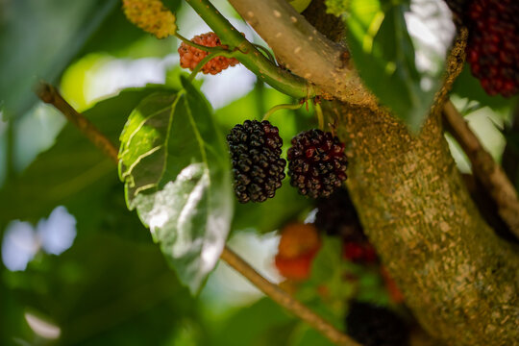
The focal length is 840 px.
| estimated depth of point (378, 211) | 27 cm. |
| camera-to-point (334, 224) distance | 33 cm. |
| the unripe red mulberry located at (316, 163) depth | 25 cm. |
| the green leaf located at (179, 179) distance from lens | 22 cm. |
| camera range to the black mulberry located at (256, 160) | 24 cm. |
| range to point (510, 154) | 33 cm. |
